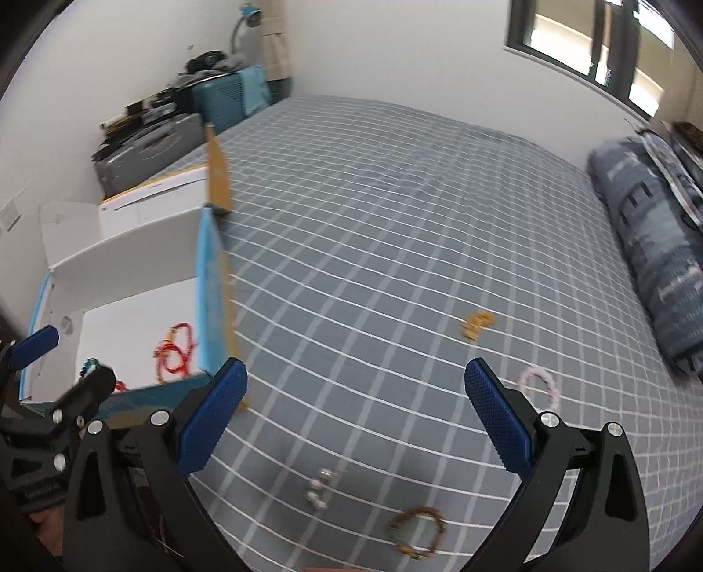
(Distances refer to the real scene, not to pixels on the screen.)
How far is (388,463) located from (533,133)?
117.1cm

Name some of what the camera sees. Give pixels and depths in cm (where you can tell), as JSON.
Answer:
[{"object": "bed", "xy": [395, 219], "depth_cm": 51.0}, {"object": "pink beaded bracelet", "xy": [539, 387]}]

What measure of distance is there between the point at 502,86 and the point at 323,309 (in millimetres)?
1058

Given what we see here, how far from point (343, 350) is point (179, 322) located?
9.31 inches

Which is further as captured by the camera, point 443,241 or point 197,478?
point 443,241

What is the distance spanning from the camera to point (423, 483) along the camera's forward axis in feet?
0.709

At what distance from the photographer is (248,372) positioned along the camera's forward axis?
291mm

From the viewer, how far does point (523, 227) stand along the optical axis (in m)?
0.542

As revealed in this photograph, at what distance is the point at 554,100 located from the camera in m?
0.636

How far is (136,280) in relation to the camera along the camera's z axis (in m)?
0.323

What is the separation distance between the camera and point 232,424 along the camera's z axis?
9.74 inches

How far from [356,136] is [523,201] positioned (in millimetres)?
559

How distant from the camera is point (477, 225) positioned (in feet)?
1.728

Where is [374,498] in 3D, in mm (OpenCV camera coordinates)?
(16, 207, 205)

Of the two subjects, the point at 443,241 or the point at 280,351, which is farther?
the point at 443,241

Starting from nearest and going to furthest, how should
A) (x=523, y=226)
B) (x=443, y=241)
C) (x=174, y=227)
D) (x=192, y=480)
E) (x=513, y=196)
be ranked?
(x=192, y=480) < (x=174, y=227) < (x=443, y=241) < (x=523, y=226) < (x=513, y=196)

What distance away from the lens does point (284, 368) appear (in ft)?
0.973

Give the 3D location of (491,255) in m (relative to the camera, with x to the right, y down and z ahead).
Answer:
(0.249, -0.058, 0.461)
